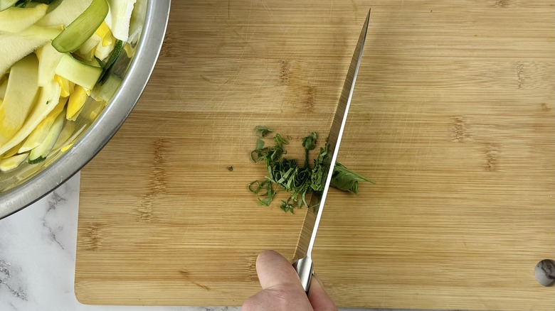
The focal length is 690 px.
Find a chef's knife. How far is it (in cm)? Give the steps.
Pixel: (331, 157)
Edges: (306, 291), (368, 12)
Span in pixels = √((368 - 306)² + (291 - 12)²) = 286 px
Actual span ≈ 21.5 cm
Distance = focal length × actual span / span in pixels = 690 × 21.5 / 286 = 51.9 cm
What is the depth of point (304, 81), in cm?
53.2
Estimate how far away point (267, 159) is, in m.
0.522
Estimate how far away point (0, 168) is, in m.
0.473
